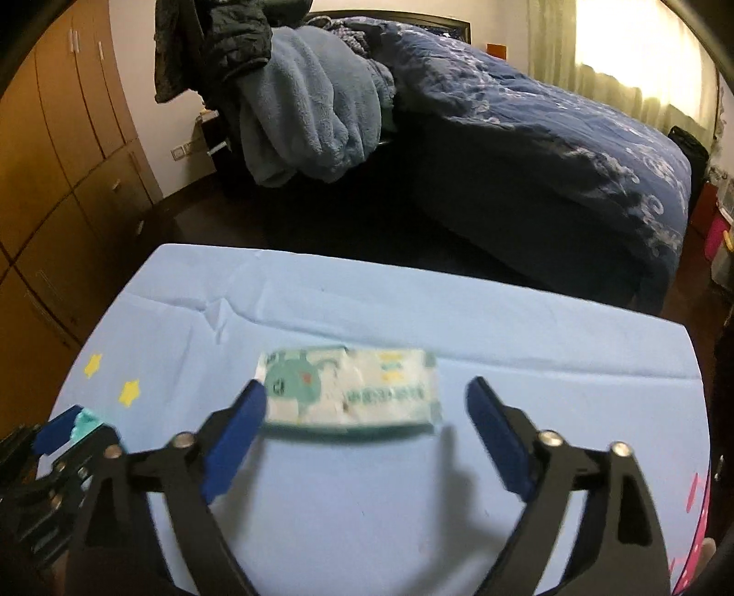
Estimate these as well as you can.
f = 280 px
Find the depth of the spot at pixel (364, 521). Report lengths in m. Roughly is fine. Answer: Maybe 0.10 meters.
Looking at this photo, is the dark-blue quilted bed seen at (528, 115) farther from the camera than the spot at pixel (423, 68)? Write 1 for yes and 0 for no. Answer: 0
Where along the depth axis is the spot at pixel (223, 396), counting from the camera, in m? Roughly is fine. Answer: The depth is 0.14 meters.
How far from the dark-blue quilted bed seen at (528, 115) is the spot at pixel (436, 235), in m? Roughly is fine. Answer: Roughly 0.38 meters in a straight line.
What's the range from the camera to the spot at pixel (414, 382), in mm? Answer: Around 129 millimeters.
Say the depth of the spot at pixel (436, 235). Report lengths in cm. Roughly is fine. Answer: 68 centimeters.
